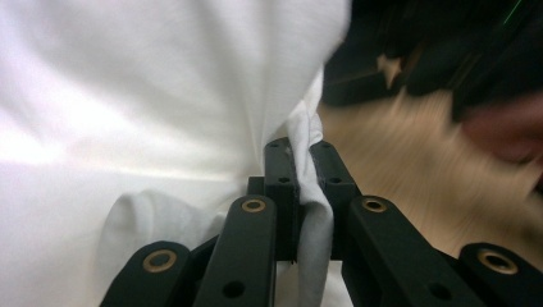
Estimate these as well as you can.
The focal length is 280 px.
Does the point at <443, 195> appear closer to the camera than the point at <256, 198> in this picture? Reply YES or NO.

NO

Let me know the depth of the point at <295, 69>.

~11.5 cm

Determine whether the point at <363, 161> is positioned farther from the camera than the point at <313, 291>. Reply YES or NO.

YES

How much deeper does the point at <338, 143> sit in the image than the point at <429, 230>?

~4.8 cm

Based on this photo, what's the distance between the point at <338, 143> and the point at <295, 69>?

~14.2 cm

Distance from the point at <443, 195> to the point at <256, 198>?

~20.8 cm

Distance between the point at <313, 291> and the point at <429, 230> please

~15.3 cm

